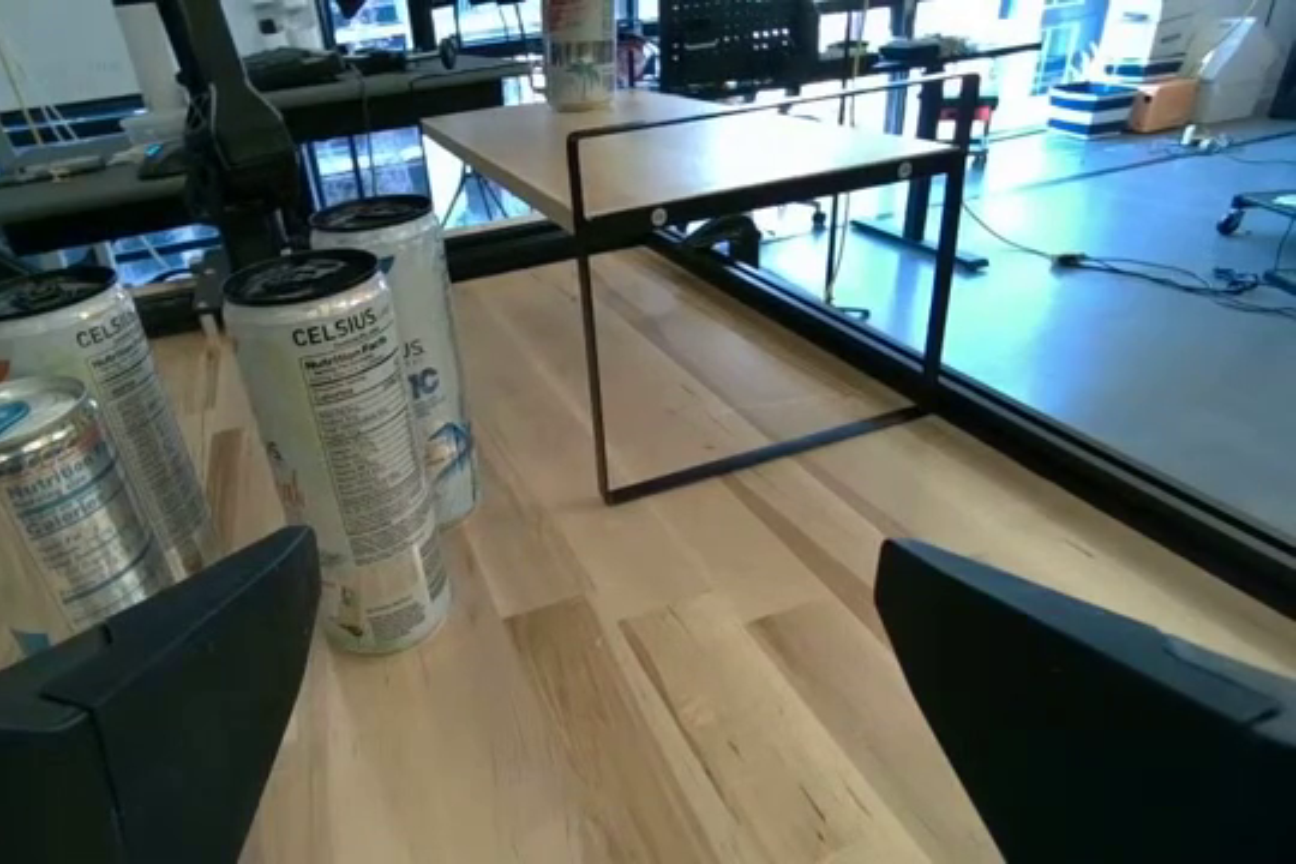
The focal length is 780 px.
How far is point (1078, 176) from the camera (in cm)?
390.5
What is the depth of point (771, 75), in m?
2.354
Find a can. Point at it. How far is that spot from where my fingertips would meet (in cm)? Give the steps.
Where the fingertips would meet: at (618, 565), depth ≈ 10.9 cm
Can: at (313, 325), depth ≈ 24.8 cm
Forward = object depth - fingertip depth = 24.8 - 10.9 = 13.9 cm
Right of the fingertips ≈ -8.4 cm
Down from the fingertips ≈ -5.3 cm
Distance = sqrt(forward^2 + right^2 + down^2) = sqrt(13.9^2 + (-8.4)^2 + (-5.3)^2) = 17.1 cm
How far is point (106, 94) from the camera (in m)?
2.557
